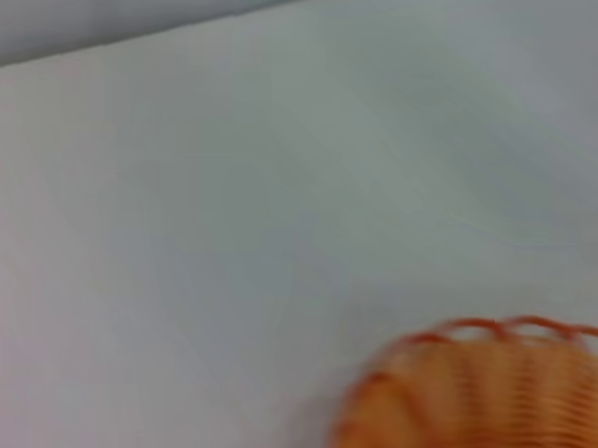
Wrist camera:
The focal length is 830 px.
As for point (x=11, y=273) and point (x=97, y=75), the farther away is point (x=97, y=75).
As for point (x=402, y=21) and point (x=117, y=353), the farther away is point (x=402, y=21).
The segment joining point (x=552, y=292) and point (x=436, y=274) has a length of 0.064 metres.
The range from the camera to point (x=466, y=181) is 0.463 metres.
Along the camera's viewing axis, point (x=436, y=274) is 0.415 metres out.
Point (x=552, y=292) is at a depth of 0.429 metres.
